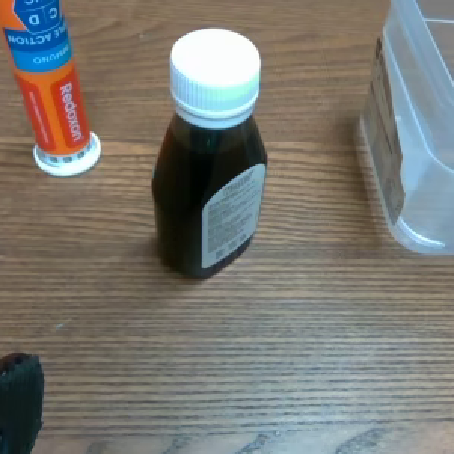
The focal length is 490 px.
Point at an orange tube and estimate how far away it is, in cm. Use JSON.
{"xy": [47, 95], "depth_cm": 22.1}
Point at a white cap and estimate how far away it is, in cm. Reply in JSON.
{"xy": [214, 59], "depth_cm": 15.7}
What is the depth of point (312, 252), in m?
0.249
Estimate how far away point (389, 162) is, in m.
0.256
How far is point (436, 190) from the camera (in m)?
0.214
